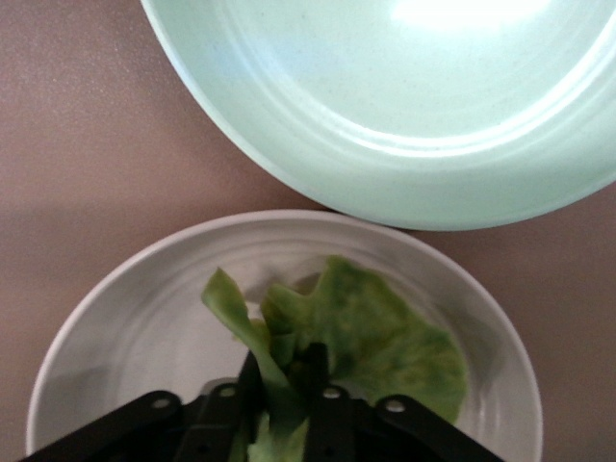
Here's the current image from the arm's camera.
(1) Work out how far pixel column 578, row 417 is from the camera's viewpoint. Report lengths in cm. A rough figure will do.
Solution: It's 17 centimetres away.
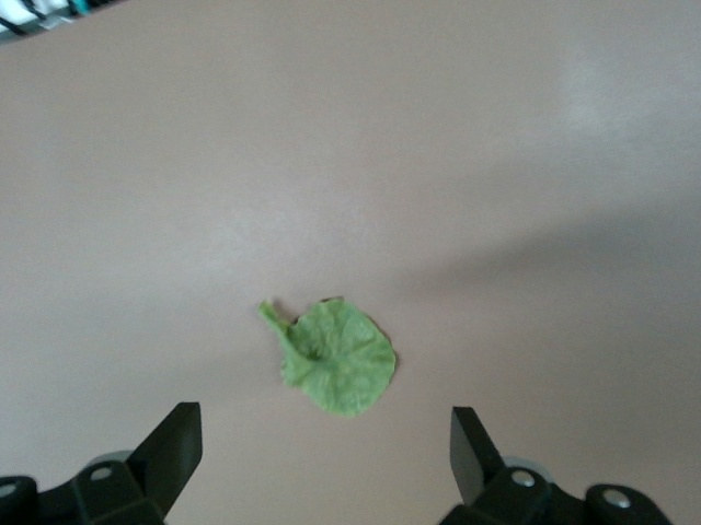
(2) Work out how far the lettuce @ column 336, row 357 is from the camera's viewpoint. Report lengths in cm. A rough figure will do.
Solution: It's 41 centimetres away.
